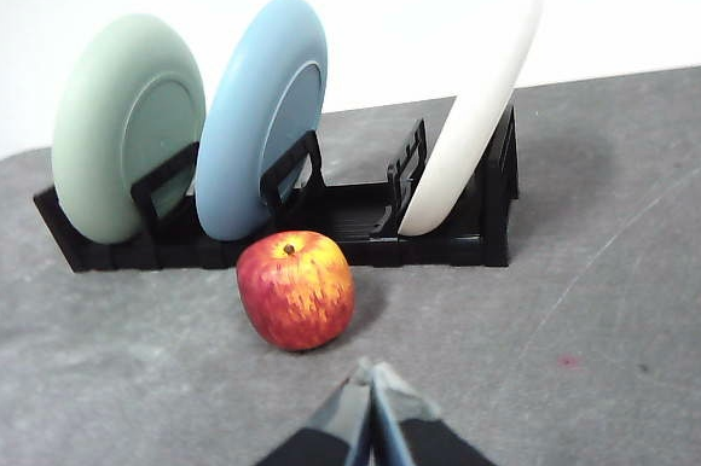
How long is the plate at pixel x=131, y=110? I need it in inches. No need to be exact.

7 inches.

If I'm looking through this camera, how far away is the plate at pixel x=131, y=110? I need it in inches. No need to be exact.

16 inches.

What gripper opening do I need for the apple? I need it in inches. No need to be exact.

3 inches.

